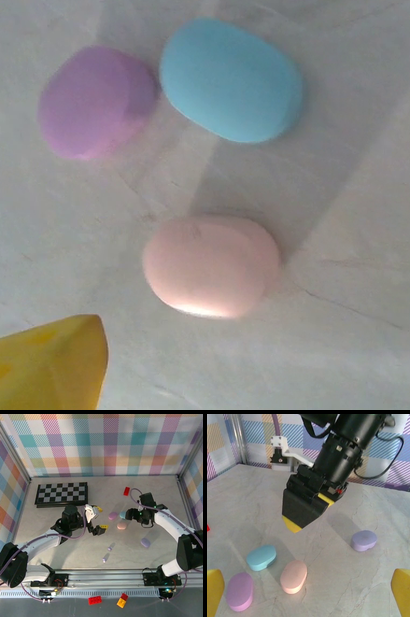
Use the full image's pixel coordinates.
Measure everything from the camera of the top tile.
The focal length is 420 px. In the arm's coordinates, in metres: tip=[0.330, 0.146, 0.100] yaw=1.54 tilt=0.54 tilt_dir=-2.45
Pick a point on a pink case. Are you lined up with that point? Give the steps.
Pink case: pixel (212, 264)
Where the gripper would land: (351, 247)
Gap right in the picture ≈ -0.052 m
Gap up in the picture ≈ -0.005 m
Picture right, in the arm's axes = (cos(yaw), sin(yaw)) = (cos(1.54), sin(1.54)) = (0.031, 1.000)
Picture up, in the arm's axes = (-sin(yaw), cos(yaw)) = (-1.000, 0.031)
Move = gap right · picture right + gap up · picture up = -0.052 · (0.031, 1.000) + (-0.005) · (-1.000, 0.031) = (0.003, -0.052) m
Goal = tip + move = (0.330, 0.146) + (0.003, -0.052) = (0.333, 0.094) m
Distance to move = √(0.003² + (-0.052)²) = 0.052 m
Lined up (within 0.02 m)? 0.052 ≥ 0.02, so no
